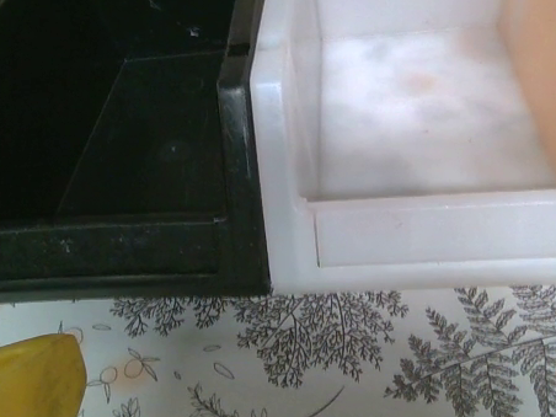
If I'm looking through this camera, how far away is the spot at 440,316, in cm? Just the number.

17

How far is the spot at 440,316 located from the spot at 482,92, in cm? Just the number.

12

Estimate depth: the spot at 313,9. Measure in cm. Just the number.

23

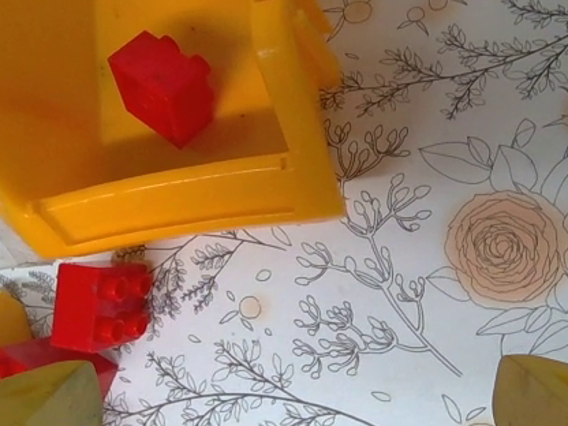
If I'm looking through this camera, how far away is the spot at 372,148, in cm? Just the number.

20

How far is the spot at 509,37 located from the spot at 464,348, in cm? Just the number.

11

Estimate depth: the spot at 481,410. Measure in cm. Just the number.

18

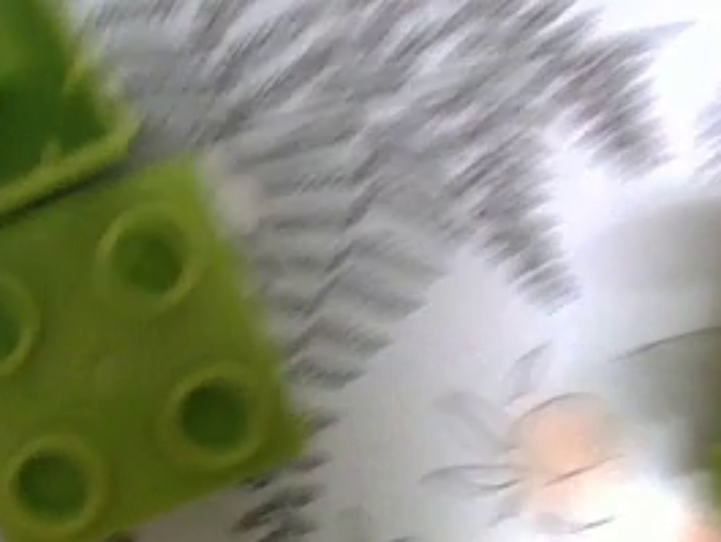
If I'm looking through this camera, how far away is the spot at 178,320, in cm? Just the number.

10

How far is the spot at 178,320 located from the spot at 567,194, in cm? Just the number.

5

Estimate depth: the spot at 676,74. Measure in cm. Just the number.

13

